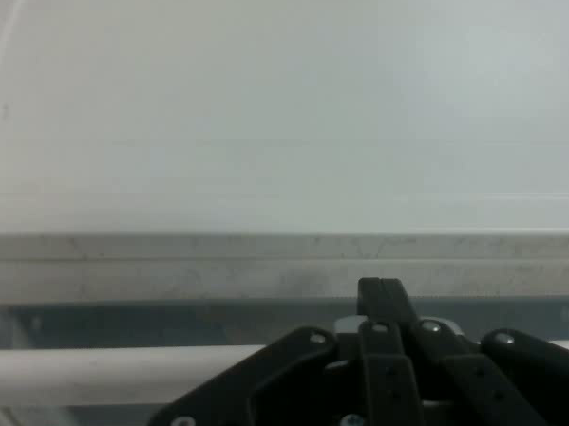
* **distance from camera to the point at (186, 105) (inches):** 11.1
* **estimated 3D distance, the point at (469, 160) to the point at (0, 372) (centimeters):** 21.4
